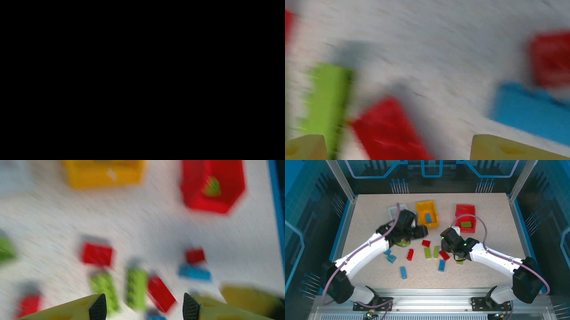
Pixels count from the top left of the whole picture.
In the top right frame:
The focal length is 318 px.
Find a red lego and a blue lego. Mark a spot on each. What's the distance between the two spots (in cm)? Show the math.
Red lego: pixel (564, 56), depth ~ 18.1 cm
Blue lego: pixel (555, 118), depth ~ 16.8 cm
Difference in the image plane ~ 3.5 cm
Depth difference = 18.1 - 16.8 = 1.3 cm
Distance = sqrt(difference in the image plane**2 + depth difference**2) = sqrt(3.5**2 + 1.3**2) = 3.7 cm
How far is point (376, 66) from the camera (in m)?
0.220
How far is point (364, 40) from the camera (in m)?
0.225
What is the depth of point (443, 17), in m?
0.220
